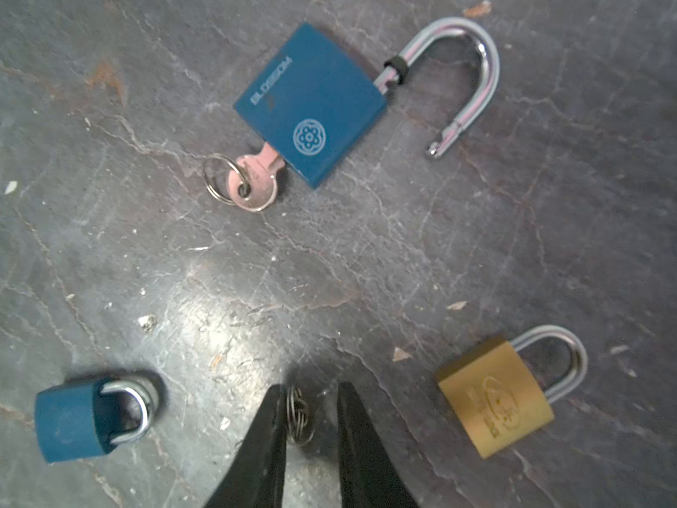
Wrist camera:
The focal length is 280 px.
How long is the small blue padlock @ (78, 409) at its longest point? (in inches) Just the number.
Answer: 1.6
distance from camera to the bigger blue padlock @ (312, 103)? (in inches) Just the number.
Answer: 3.5
